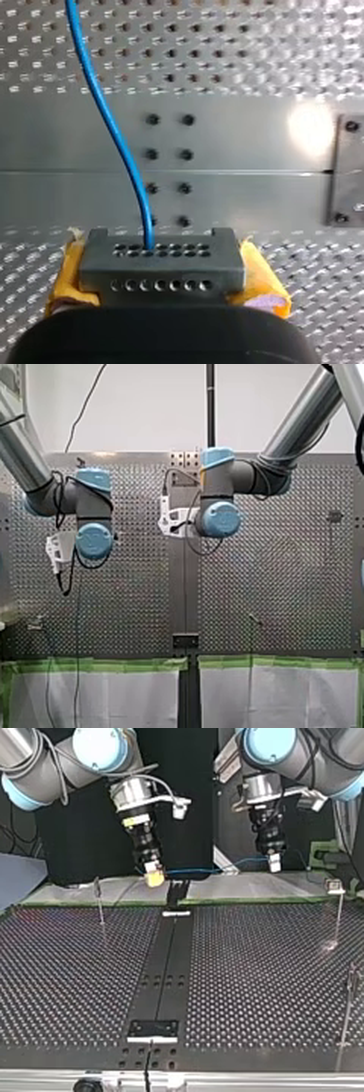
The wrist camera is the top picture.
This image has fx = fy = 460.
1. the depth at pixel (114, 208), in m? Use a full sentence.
Relative to the camera, pixel (114, 208) sits at a depth of 0.406 m.
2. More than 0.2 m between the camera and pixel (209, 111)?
yes
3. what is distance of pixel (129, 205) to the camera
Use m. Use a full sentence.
The camera is separated from pixel (129, 205) by 0.406 m.
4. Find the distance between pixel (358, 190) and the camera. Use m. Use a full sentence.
Measured from the camera, pixel (358, 190) is 0.414 m away.
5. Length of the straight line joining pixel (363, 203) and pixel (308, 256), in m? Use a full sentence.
Taking depth into account, pixel (363, 203) and pixel (308, 256) are 0.067 m apart.
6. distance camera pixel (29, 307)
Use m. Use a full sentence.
From where the picture was taken, pixel (29, 307) is about 0.416 m away.
